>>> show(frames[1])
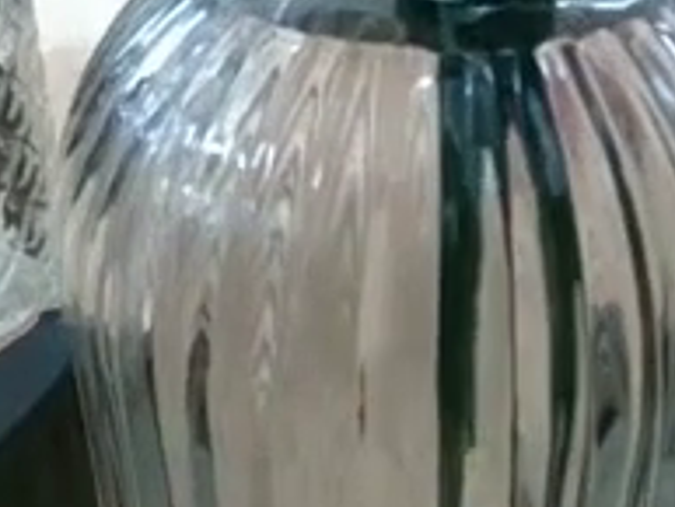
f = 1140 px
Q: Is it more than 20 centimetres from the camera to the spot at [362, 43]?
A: No.
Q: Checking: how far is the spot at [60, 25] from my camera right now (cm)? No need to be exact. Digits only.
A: 32
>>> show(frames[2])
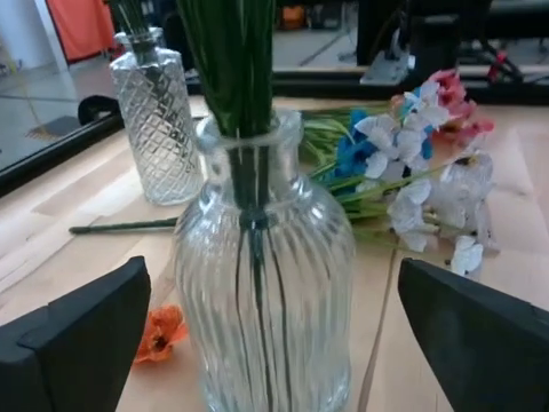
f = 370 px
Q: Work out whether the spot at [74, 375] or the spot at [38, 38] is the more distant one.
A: spot at [38, 38]
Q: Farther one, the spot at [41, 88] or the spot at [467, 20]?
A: spot at [41, 88]
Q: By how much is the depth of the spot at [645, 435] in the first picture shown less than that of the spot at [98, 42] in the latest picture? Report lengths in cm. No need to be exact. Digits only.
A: 483
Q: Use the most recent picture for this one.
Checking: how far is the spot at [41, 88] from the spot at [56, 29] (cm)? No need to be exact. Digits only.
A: 104
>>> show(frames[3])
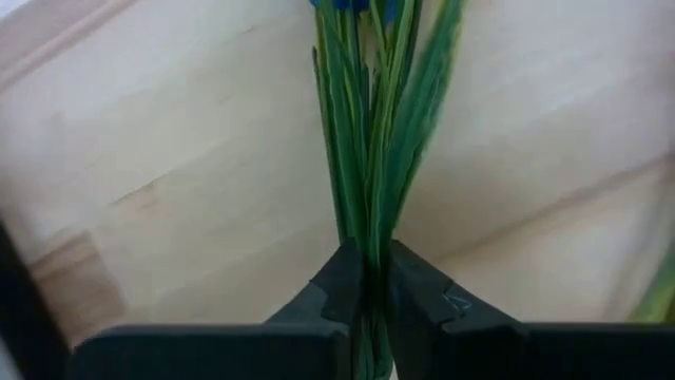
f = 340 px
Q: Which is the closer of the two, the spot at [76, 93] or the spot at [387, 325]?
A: spot at [387, 325]
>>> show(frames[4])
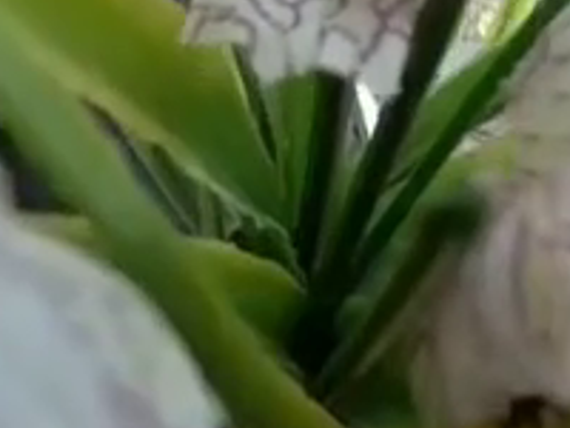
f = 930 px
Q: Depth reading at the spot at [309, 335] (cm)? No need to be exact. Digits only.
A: 10
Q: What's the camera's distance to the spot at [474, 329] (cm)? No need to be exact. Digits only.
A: 7
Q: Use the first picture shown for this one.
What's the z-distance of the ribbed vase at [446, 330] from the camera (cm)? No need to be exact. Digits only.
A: 7
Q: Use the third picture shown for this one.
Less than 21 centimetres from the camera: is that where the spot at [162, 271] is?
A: Yes.
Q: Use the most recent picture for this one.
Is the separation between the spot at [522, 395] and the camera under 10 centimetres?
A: Yes.
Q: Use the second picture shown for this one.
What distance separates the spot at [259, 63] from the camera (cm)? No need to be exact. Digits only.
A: 9
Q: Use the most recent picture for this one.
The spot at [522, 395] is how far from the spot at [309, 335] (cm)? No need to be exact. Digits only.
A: 3
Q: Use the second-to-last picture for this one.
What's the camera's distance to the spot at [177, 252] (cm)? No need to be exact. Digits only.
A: 14
